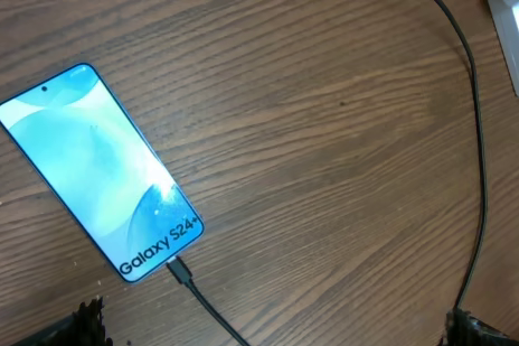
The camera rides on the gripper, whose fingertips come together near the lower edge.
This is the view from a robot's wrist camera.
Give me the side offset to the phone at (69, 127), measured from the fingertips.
15.1 centimeters to the left

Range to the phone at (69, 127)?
26.3 centimeters

